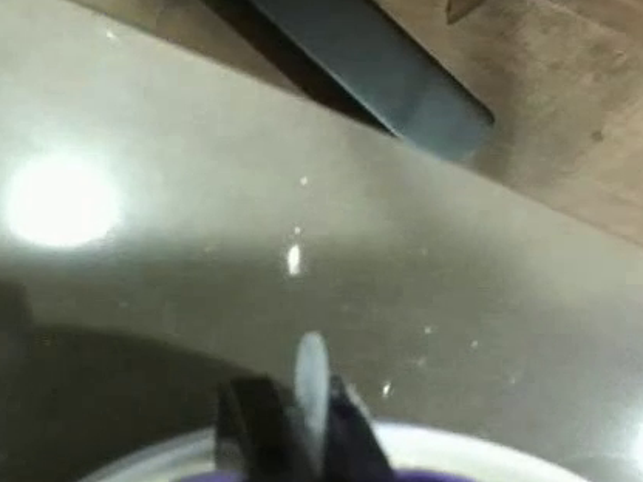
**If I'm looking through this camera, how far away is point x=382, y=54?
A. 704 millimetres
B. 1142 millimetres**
B

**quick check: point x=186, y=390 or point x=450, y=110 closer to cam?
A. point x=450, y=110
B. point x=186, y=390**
B

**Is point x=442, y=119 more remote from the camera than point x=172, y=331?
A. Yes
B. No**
A

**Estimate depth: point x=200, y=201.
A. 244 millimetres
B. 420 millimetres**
A

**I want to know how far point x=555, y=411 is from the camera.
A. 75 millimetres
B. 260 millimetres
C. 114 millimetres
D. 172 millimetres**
B

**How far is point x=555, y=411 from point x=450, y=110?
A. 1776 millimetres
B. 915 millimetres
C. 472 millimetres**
B

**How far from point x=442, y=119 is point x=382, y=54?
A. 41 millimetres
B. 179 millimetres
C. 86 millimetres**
C

